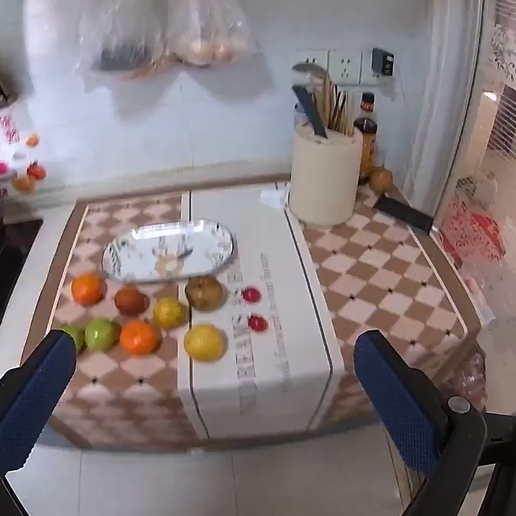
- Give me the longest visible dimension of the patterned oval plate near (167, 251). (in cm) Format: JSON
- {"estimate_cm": 27.7}
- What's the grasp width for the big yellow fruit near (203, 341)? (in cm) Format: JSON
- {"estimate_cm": 6.7}
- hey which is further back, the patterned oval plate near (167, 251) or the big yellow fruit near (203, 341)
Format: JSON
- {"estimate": "patterned oval plate"}
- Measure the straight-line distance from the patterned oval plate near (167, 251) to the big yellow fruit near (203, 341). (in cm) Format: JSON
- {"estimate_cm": 25.2}
